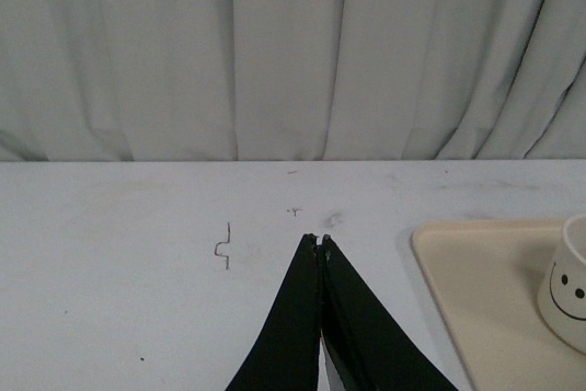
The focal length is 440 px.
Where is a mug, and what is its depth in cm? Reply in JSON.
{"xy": [583, 286], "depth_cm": 32.9}
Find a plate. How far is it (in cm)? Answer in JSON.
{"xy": [475, 292], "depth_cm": 41.1}
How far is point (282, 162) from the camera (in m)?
0.61
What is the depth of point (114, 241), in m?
0.47
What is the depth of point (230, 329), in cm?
37.7
